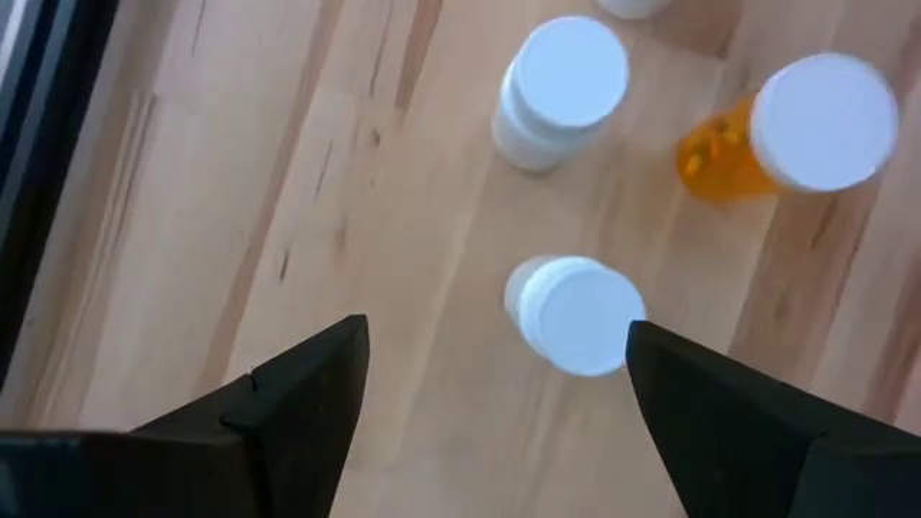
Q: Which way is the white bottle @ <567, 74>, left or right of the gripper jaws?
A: right
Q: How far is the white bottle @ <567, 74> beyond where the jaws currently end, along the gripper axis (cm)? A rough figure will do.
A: around 6cm
